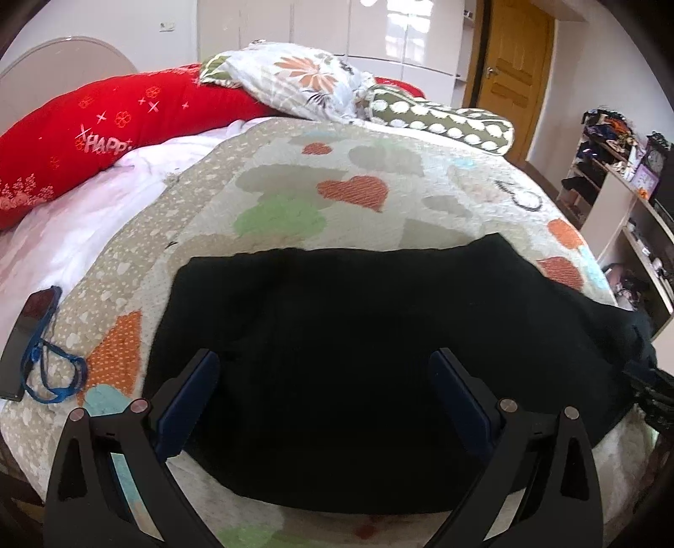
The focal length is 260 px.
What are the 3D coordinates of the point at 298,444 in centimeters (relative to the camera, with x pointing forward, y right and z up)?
(10.7, -1.3, -8.2)

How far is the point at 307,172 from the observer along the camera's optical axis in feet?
1.15

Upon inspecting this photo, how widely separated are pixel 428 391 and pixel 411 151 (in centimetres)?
43.4

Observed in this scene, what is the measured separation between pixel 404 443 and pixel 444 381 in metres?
0.04

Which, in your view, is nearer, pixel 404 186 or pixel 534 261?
pixel 534 261

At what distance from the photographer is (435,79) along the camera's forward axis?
1.47 metres

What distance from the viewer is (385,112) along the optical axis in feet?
1.75

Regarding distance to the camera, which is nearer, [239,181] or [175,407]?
[175,407]

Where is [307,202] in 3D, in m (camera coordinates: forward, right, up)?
(0.295, -0.020, 0.085)

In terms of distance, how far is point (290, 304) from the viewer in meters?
0.16

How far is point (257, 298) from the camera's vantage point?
6.25 inches

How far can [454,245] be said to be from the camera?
0.25 meters

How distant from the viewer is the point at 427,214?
0.29 metres

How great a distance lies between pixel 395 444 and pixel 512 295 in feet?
0.51

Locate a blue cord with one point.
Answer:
(36, 353)

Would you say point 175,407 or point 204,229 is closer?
point 175,407

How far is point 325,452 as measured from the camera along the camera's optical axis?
0.344 feet

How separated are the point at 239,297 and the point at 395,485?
14.0cm
